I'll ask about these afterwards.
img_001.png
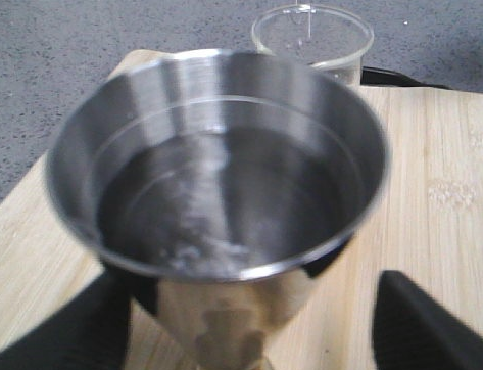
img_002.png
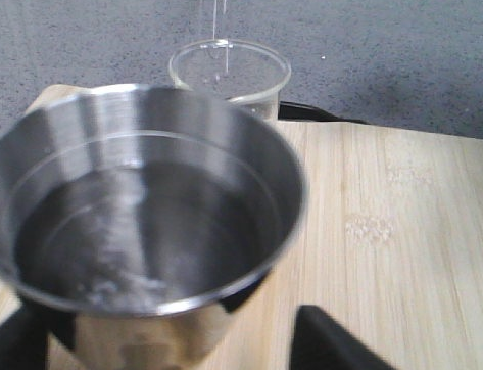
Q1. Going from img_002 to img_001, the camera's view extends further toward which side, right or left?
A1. left

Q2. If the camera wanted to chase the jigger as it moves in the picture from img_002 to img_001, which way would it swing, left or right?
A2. right

